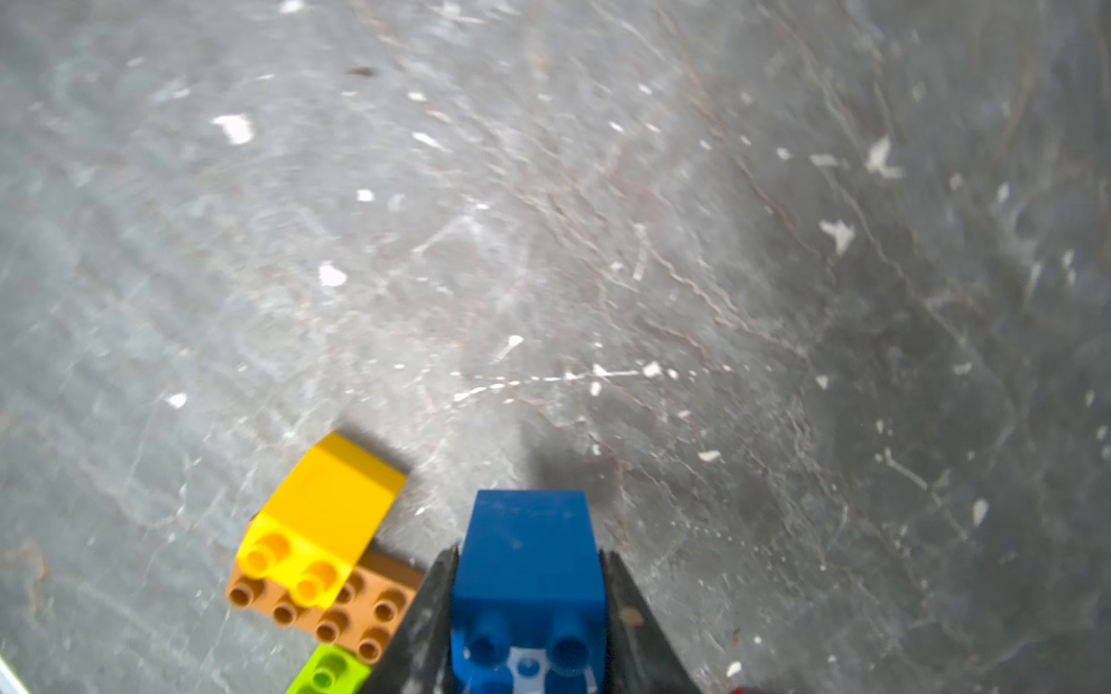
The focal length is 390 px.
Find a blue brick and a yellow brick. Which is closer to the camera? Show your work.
Blue brick: at (530, 589), depth ~ 7.4 cm
Yellow brick: at (310, 533), depth ~ 11.8 cm
Compare the depths: 7.4 < 11.8
Answer: blue brick
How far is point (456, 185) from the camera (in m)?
0.127
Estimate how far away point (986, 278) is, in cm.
12.9
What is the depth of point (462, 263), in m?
0.131
